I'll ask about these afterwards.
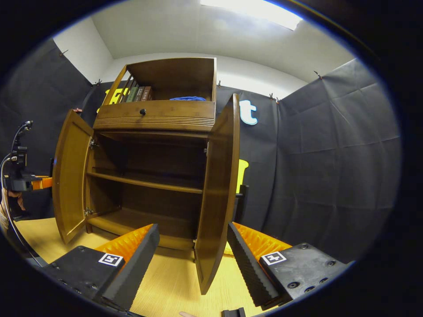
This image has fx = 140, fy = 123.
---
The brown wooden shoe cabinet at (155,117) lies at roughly 20 inches from the camera.
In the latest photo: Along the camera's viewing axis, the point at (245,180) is 45 inches out.
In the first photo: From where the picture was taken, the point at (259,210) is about 44 inches away.
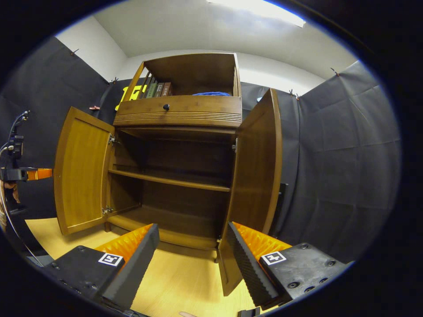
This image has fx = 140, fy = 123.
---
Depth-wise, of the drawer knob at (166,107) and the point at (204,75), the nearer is the drawer knob at (166,107).
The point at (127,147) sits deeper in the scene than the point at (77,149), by 12 inches.
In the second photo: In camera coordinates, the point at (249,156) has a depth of 13 inches.
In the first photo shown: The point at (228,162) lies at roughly 9 inches from the camera.
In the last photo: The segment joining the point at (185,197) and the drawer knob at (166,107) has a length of 24 inches.
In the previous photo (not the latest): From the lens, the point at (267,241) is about 4 inches away.
